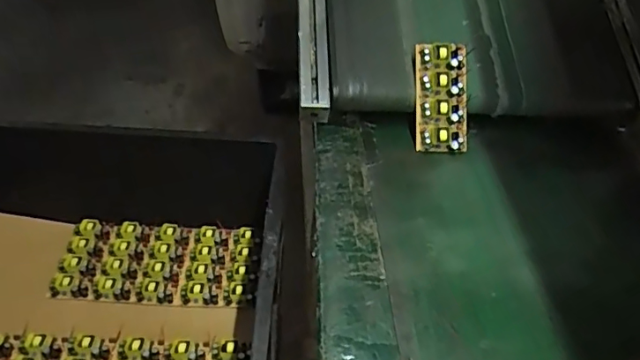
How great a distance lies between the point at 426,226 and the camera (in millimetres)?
643

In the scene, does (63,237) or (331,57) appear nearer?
(331,57)

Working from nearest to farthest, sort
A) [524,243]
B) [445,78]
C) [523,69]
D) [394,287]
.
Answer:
1. [394,287]
2. [524,243]
3. [445,78]
4. [523,69]

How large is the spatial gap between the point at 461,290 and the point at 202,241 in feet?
1.639

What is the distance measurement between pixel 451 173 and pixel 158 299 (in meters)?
0.503

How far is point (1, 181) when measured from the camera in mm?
812

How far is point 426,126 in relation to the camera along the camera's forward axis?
770mm

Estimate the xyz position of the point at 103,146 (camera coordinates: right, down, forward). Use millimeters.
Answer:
(-334, -52, 789)

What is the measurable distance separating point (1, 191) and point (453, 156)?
721mm

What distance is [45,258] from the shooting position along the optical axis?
921 millimetres

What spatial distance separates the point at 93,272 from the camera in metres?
0.837

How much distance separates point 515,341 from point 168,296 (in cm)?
54.2

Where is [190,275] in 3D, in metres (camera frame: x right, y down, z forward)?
(-0.216, 0.160, 0.854)

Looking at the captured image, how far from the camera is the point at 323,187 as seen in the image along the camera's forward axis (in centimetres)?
68.1

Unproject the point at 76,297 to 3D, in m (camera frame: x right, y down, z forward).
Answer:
(-0.393, 0.190, 0.824)

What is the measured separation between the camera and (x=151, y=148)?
0.806 metres

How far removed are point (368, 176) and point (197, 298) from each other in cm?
35.1

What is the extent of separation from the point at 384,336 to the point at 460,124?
0.392 meters

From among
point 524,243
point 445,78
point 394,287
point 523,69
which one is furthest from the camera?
point 523,69

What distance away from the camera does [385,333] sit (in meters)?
0.510

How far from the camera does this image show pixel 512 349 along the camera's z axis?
50.8 centimetres

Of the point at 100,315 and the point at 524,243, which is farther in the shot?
the point at 100,315

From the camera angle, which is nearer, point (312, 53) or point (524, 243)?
point (524, 243)
